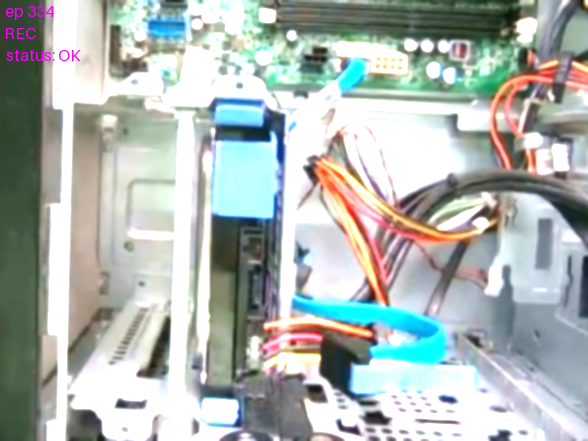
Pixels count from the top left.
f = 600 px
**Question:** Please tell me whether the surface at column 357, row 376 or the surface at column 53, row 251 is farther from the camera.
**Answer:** the surface at column 53, row 251

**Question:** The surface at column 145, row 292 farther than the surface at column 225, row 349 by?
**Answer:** 15 centimetres

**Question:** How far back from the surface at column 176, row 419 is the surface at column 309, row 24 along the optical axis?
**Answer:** 12 centimetres

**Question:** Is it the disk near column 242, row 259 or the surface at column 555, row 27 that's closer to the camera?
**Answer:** the disk near column 242, row 259

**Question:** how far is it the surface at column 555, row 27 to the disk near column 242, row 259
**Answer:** 24 centimetres

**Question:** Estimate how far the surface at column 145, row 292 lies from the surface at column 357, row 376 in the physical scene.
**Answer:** 22 centimetres

